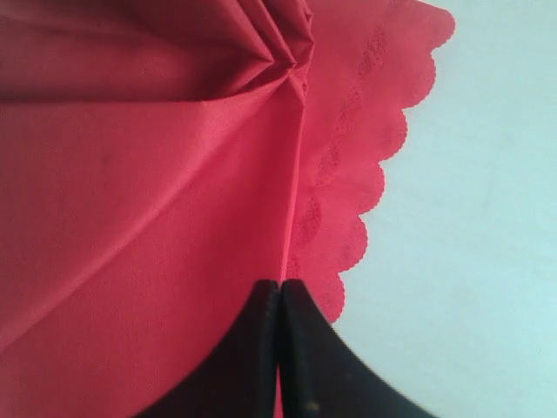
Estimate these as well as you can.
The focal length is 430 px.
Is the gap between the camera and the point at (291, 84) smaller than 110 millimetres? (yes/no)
no
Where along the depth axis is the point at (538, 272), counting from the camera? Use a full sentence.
From the lens, the point at (538, 272) is about 275 millimetres away.
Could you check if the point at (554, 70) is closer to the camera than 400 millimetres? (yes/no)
yes
